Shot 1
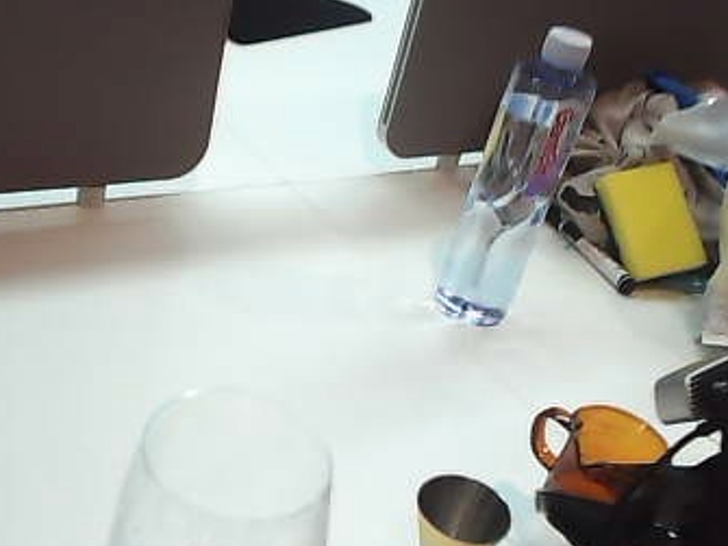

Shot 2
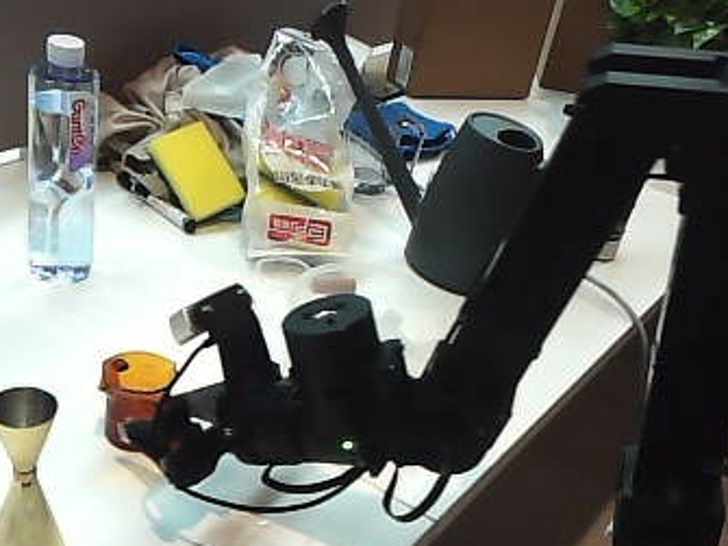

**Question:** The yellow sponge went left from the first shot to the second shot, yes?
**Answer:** yes

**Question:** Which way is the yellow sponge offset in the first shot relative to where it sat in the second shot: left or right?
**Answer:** right

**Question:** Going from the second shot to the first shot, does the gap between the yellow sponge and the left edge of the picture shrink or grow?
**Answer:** grow

